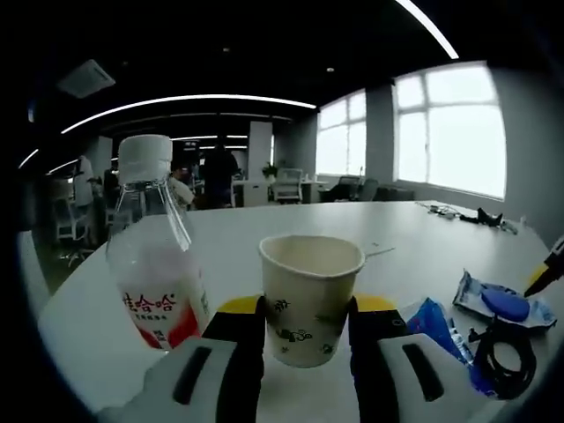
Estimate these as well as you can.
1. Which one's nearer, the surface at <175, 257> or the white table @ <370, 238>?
surface at <175, 257>
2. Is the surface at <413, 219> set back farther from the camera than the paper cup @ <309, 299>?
Yes.
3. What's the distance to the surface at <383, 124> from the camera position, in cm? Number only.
256.7
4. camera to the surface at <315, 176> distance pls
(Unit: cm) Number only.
359.6
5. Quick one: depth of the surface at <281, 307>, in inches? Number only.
3.4
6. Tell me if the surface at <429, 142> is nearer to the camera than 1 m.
No.
